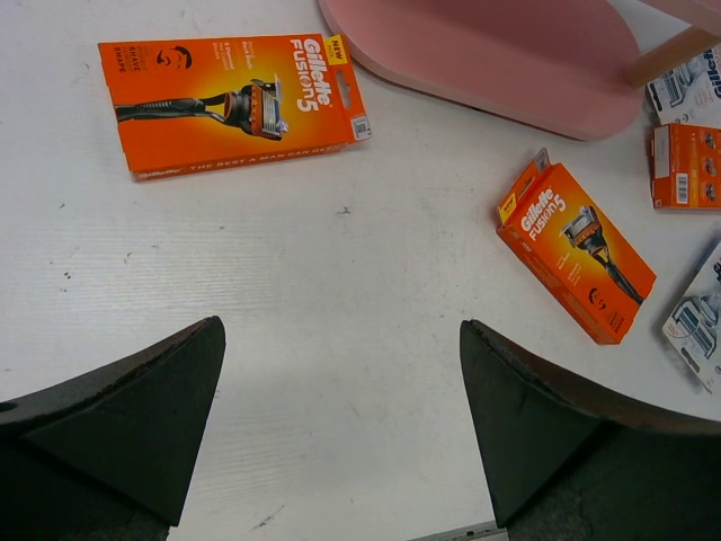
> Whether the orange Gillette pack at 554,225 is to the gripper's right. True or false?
true
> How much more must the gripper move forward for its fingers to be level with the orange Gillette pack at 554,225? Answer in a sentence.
In the gripper's forward direction, the gap from the tips to the orange Gillette pack at 554,225 measures 24.0 centimeters.
